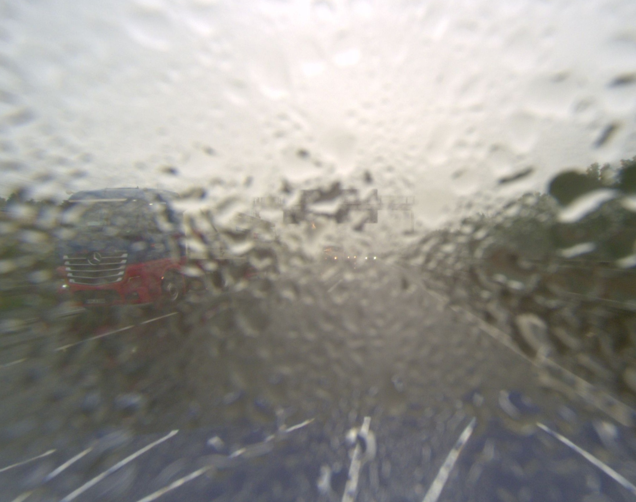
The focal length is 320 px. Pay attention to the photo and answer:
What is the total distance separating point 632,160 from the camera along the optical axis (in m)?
32.3

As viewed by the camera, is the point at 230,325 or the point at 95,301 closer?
the point at 230,325

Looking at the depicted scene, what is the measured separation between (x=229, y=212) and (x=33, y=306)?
24.8 ft

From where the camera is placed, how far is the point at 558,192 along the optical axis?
50.6 m

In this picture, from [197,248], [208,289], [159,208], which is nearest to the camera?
[159,208]

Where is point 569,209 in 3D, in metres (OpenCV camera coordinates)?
(38.91, -6.43, 44.21)

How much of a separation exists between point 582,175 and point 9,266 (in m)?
59.2

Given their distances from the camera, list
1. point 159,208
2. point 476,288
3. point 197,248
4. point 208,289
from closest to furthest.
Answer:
point 159,208 → point 476,288 → point 208,289 → point 197,248

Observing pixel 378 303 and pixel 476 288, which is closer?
pixel 378 303

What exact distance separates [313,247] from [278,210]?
65.9 feet

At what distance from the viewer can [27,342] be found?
786 centimetres

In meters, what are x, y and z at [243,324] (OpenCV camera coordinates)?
(-1.74, 1.81, 8.23)

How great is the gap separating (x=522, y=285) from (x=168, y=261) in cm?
1093

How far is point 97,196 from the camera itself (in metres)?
10.8

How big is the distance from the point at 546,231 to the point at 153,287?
195ft

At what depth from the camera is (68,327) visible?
9548 mm

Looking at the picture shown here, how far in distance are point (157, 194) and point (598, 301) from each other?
1195 centimetres

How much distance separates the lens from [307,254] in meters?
27.1

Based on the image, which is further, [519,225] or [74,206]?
[519,225]

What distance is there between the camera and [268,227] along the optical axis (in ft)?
69.3

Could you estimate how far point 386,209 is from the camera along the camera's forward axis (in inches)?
1672

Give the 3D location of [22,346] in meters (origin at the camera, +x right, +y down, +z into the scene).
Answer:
(-5.86, 1.94, 7.56)

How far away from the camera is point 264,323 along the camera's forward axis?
7940 mm
